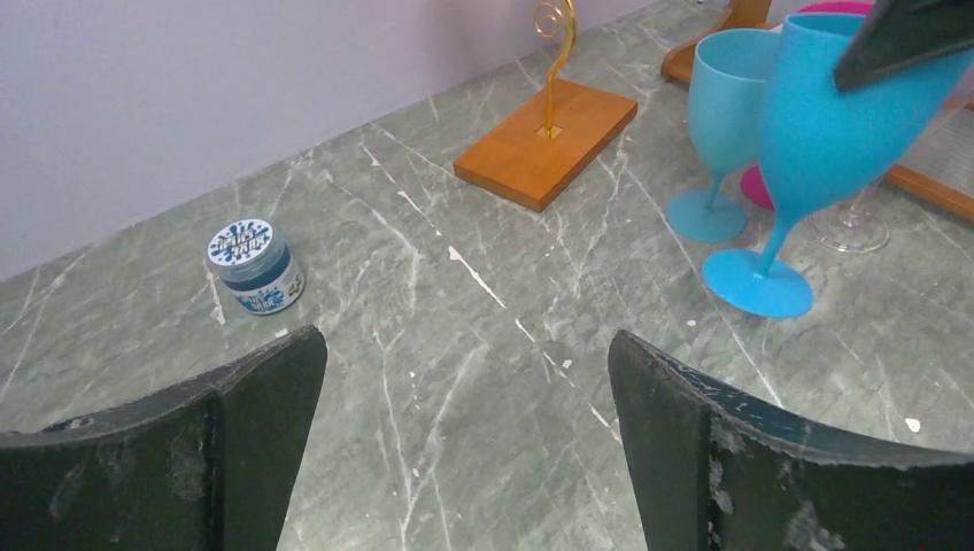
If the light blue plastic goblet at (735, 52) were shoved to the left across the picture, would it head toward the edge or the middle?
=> The middle.
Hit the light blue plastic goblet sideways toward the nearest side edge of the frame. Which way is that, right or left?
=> Right.
